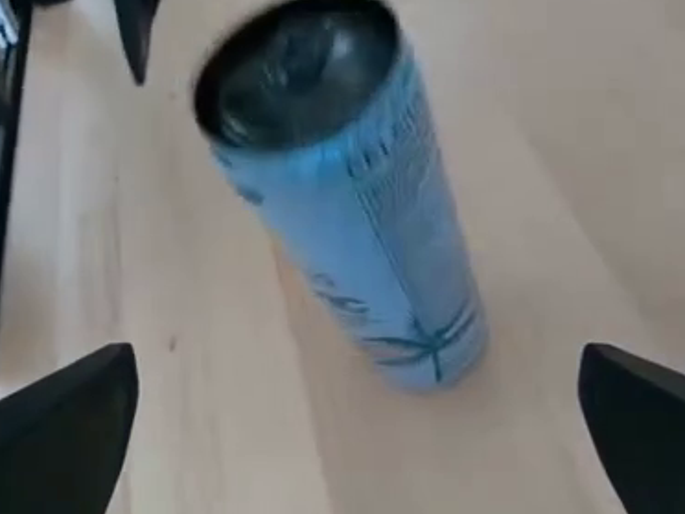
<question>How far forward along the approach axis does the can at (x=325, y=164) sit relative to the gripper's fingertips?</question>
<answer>5.2 cm.</answer>
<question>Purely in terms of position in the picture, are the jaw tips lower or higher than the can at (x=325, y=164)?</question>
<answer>Lower.</answer>
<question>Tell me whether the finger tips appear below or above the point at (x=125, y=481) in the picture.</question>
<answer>Above.</answer>
